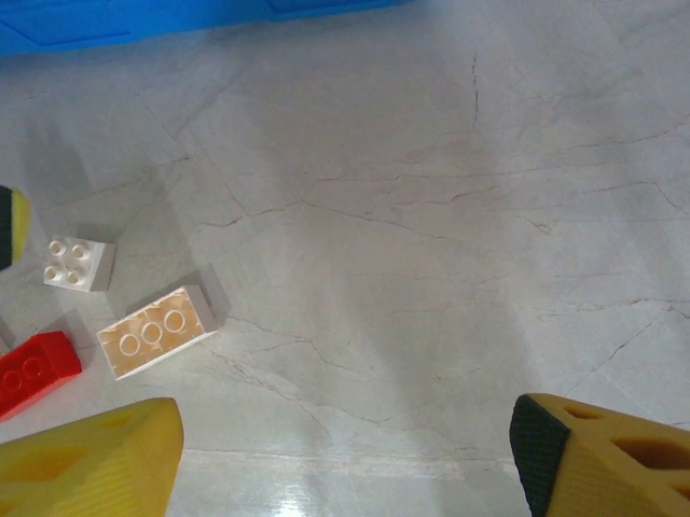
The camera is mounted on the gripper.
Question: I'm trying to aim at the blue tray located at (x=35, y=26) — tell me the sideways and up/down shift.
A. 184 mm to the left and 87 mm up
B. 184 mm to the right and 87 mm up
C. 184 mm to the right and 87 mm down
D. 184 mm to the left and 87 mm down
Answer: A

Question: How much reach is still needed along the approach axis to get level with the blue tray?
A. 217 mm
B. 65 mm
C. 97 mm
D. 145 mm
Answer: A

